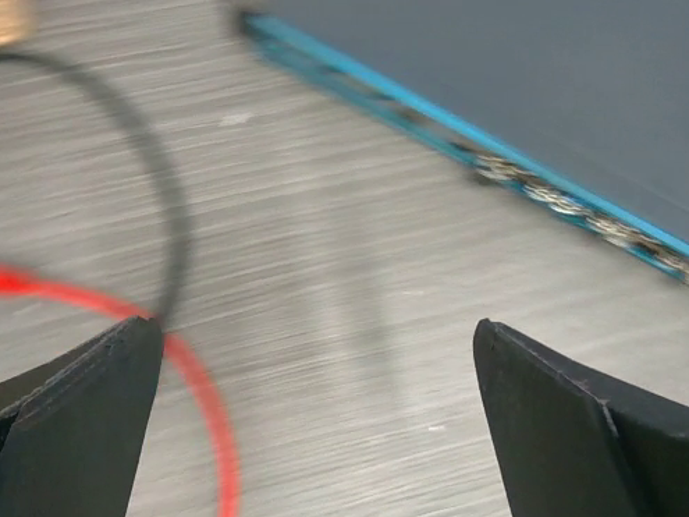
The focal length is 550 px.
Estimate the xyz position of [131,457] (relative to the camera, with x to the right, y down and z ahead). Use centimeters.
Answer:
(-4.9, 4.6, 12.4)

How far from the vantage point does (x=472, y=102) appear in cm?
29.4

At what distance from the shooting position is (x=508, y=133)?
0.962 ft

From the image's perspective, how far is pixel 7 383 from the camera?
0.094 meters

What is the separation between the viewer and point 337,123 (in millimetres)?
329

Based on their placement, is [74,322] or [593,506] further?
[74,322]

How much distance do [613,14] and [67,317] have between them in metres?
0.348

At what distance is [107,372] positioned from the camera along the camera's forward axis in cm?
11.0

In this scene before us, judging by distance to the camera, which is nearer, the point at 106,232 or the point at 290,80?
the point at 106,232

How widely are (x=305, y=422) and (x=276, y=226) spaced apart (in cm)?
11.3

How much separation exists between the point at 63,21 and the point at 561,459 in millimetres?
354

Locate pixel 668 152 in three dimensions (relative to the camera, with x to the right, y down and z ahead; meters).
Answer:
(0.176, -0.057, 0.299)

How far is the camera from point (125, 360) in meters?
0.121

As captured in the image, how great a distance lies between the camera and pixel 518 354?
0.385 ft

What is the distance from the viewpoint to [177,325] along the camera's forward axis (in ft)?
1.002

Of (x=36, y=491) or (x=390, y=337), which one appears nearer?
(x=36, y=491)
